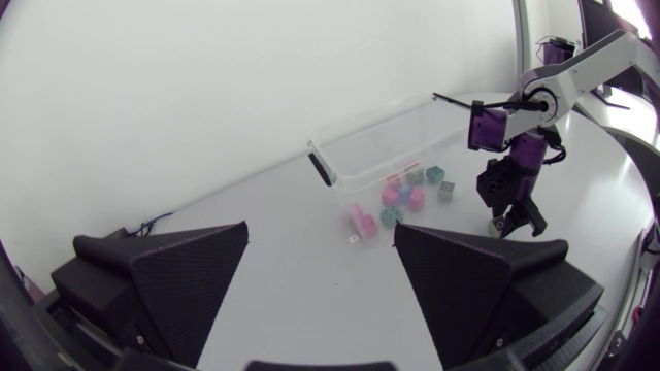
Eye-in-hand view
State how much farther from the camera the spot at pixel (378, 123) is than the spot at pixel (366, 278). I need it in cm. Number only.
11.2

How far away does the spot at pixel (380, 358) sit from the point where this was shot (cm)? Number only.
22.9

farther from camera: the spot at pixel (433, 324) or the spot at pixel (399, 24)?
spot at pixel (399, 24)

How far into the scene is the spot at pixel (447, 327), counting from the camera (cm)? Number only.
5.6

